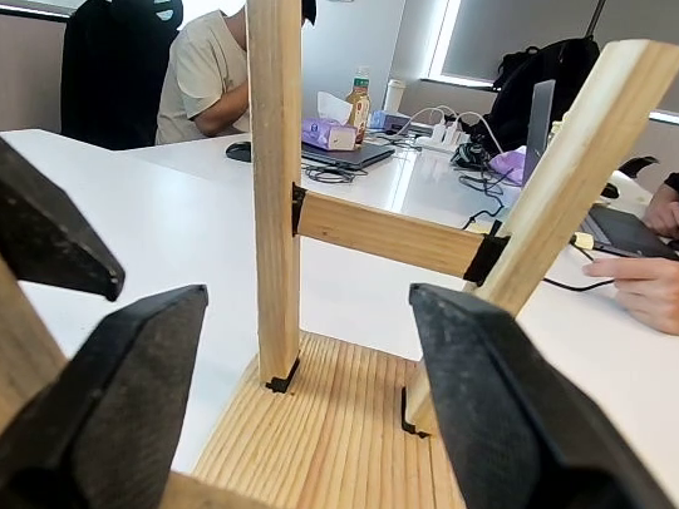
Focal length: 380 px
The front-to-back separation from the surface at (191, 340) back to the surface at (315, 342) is 17.3 centimeters.
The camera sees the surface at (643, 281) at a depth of 38.7 centimeters.
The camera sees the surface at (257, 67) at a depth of 15.8 centimeters.
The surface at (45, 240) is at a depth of 7.7 centimeters.
